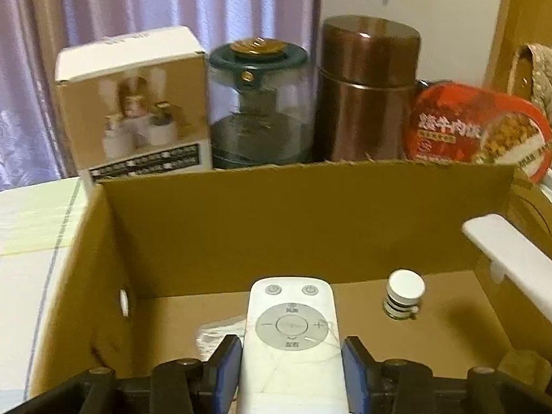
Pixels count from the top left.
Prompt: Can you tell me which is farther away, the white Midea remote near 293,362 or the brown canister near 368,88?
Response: brown canister

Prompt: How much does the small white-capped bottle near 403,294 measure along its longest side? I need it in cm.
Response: 4

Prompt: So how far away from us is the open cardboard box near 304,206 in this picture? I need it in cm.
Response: 29

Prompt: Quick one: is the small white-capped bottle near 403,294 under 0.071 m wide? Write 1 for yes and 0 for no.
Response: 1

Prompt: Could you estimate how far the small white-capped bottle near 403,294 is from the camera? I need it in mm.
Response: 313

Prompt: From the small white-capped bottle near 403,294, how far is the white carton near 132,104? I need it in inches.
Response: 11

